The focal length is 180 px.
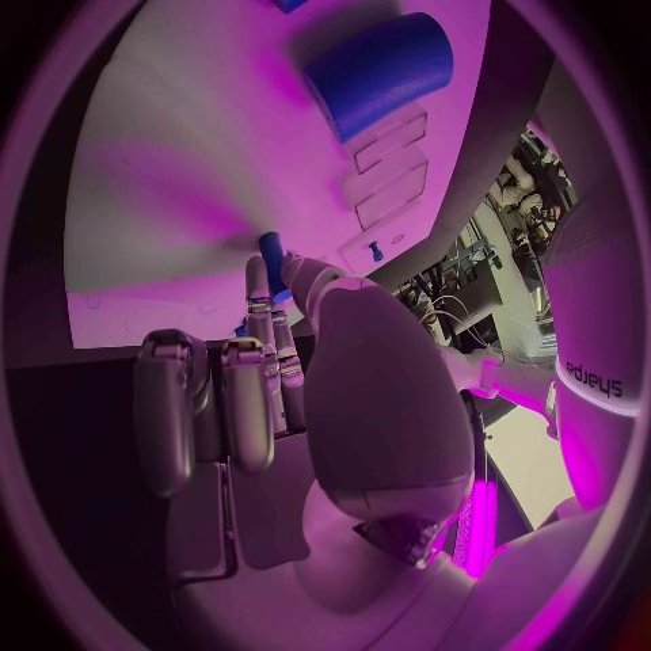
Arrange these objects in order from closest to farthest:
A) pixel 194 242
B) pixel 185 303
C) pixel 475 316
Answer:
pixel 194 242
pixel 185 303
pixel 475 316

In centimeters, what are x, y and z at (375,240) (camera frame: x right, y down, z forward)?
(6.9, -8.5, 21.6)

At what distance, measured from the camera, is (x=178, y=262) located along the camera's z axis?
110mm

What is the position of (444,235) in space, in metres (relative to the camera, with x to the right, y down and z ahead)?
(0.302, -0.176, 0.366)

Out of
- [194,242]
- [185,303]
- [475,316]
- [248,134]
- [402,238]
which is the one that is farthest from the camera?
[475,316]

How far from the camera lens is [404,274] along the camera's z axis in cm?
53.7

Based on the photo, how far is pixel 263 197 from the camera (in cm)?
10.5

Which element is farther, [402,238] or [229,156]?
[402,238]

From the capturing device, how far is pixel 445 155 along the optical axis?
125 mm

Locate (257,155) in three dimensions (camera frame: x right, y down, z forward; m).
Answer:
(-0.034, -0.073, 0.079)

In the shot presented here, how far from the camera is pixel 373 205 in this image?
133 millimetres

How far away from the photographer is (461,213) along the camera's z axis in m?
0.286

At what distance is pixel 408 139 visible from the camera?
0.289ft

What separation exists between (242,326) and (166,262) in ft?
0.580

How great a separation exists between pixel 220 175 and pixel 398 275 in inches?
20.36

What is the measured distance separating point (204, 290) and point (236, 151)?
119 mm

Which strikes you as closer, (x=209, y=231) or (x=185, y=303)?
(x=209, y=231)

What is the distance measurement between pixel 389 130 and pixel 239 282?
16.9 centimetres

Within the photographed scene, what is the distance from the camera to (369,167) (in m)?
0.104

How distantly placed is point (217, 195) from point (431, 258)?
0.628m

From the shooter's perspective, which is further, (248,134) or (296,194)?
(296,194)

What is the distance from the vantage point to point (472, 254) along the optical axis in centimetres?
115.8

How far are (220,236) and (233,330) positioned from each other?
182 mm
